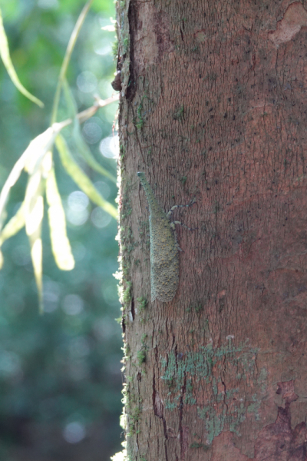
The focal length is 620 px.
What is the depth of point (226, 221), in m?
0.226
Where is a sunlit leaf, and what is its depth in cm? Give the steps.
Position in the image: (57, 226)
Edge pixels: (51, 170), (65, 270)
Span in pixels = √((65 − 51)² + (270 − 170)²) = 101 px
True span ≈ 4.9 cm
Depth = focal length × true span ÷ span in pixels = 620 × 4.9 ÷ 101 = 30.1 cm
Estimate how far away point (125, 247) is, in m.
0.251
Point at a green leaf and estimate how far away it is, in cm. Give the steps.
Position in the image: (80, 138)
Edge pixels: (63, 82), (114, 184)
Span in pixels = √((114 − 63)² + (184 − 82)²) = 114 px
True span ≈ 5.9 cm
Depth = focal length × true span ÷ span in pixels = 620 × 5.9 ÷ 114 = 32.1 cm
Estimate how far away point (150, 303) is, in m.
0.238
